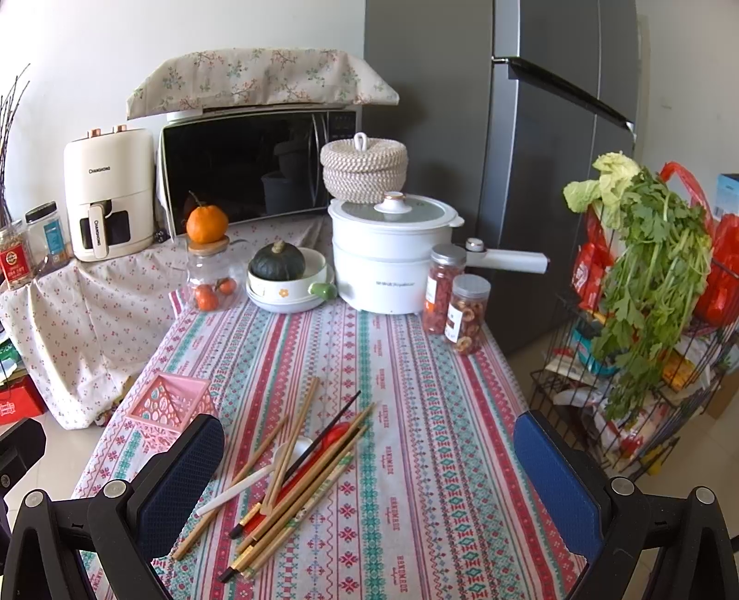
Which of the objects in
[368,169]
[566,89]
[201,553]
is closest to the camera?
[201,553]

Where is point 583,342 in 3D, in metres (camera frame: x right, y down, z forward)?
(0.364, 0.055, 0.502)

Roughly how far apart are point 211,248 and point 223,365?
236 millimetres

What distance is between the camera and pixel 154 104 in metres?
0.451

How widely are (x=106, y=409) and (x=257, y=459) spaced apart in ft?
1.964

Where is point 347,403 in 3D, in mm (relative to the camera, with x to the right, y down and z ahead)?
(-33, 127, 455)

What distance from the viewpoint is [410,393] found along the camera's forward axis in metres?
0.474

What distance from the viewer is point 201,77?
0.492m

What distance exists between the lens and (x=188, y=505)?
0.250ft

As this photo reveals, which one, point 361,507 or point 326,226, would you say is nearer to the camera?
point 361,507

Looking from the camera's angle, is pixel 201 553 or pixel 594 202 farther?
pixel 594 202

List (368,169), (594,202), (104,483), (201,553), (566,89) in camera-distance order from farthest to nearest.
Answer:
(566,89), (368,169), (594,202), (104,483), (201,553)

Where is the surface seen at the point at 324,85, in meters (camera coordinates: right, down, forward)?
(-0.103, -0.502, 0.635)

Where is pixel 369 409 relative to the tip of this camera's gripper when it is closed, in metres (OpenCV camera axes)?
(-0.004, 0.095, 0.310)

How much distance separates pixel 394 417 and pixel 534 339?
84.3 cm

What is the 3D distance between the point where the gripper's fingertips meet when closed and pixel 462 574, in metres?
0.255

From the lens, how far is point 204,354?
20.30 inches

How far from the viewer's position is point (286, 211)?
783 millimetres

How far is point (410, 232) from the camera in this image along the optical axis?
0.533 m

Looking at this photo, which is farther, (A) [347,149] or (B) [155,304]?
(B) [155,304]

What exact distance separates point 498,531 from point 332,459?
0.671 feet

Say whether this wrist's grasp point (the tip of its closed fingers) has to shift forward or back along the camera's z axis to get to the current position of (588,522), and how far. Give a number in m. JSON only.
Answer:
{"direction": "back", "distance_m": 0.074}

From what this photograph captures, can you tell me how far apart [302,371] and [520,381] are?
676 millimetres

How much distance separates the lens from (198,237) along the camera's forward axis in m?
0.574

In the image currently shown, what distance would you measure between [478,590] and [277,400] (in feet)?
1.146

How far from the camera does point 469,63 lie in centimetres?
61.0

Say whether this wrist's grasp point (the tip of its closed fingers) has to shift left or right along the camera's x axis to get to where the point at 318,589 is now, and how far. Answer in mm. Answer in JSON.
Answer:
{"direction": "left", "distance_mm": 50}
